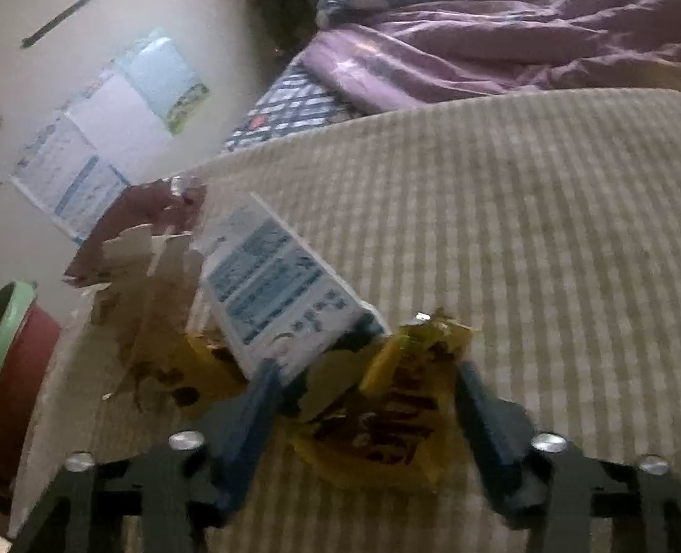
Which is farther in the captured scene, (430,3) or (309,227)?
(430,3)

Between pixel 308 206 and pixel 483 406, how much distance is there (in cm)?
17.3

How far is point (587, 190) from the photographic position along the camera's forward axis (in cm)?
15.5

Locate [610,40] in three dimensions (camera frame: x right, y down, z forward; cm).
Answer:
(59.4, -53.6, 56.0)

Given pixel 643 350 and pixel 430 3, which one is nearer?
pixel 643 350

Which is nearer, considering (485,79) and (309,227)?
(309,227)

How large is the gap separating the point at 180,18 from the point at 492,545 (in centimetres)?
244.4

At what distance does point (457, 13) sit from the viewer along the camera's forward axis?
3.110 feet

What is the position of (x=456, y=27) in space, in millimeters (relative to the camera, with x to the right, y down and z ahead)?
(305, -684, 837)

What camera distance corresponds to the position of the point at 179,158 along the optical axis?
184.4cm

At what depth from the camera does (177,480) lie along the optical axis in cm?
6.5

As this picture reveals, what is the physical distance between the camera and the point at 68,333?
0.974ft

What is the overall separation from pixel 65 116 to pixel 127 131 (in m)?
0.359

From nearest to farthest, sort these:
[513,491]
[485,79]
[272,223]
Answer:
1. [513,491]
2. [272,223]
3. [485,79]

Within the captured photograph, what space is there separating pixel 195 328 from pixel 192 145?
1999 mm

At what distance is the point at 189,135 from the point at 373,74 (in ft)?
4.348

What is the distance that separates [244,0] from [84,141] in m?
1.573

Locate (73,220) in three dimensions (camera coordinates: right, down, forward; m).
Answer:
(-1.185, -0.243, 1.356)

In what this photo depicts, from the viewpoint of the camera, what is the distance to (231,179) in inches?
11.63

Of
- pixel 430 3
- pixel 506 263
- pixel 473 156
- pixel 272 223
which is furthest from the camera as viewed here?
pixel 430 3

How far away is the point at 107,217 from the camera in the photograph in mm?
249

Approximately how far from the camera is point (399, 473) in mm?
113

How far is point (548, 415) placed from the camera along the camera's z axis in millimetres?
115
